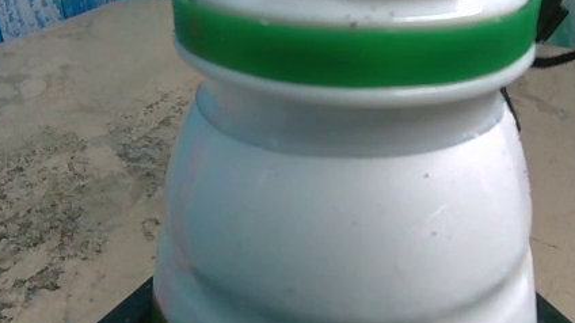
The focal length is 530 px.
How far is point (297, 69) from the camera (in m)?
0.058
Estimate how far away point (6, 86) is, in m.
0.483
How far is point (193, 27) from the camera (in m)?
0.065
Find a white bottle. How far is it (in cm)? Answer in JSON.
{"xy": [343, 269], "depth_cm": 6.0}
